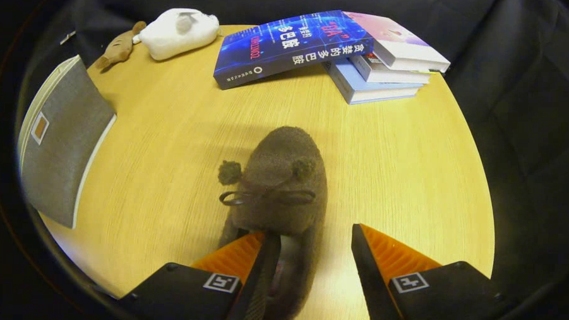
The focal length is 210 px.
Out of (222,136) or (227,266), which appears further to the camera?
(222,136)

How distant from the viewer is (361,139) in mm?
282

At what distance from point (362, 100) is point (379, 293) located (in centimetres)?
32.0

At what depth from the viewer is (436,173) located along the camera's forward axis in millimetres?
247

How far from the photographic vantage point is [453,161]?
256 mm

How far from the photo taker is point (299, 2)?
444 millimetres

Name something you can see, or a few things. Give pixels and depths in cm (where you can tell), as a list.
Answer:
- wooden table (404, 175): 24.9 cm
- grey box (64, 144)
- fuzzy brown shoe (281, 188)

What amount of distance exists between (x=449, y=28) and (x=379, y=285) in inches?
35.24

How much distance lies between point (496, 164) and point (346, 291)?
2.401 ft

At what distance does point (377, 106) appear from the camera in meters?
0.317

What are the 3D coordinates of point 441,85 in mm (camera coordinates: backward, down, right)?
(-364, -205, 374)

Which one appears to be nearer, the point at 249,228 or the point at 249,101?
the point at 249,228

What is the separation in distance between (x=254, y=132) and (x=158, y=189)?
165 millimetres

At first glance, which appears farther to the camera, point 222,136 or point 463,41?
point 463,41

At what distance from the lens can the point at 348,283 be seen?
0.179m

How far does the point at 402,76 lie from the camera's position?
29.3cm

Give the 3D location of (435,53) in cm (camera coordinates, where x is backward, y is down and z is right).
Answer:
(-27.5, -24.2, 28.9)

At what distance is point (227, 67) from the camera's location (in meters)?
0.299
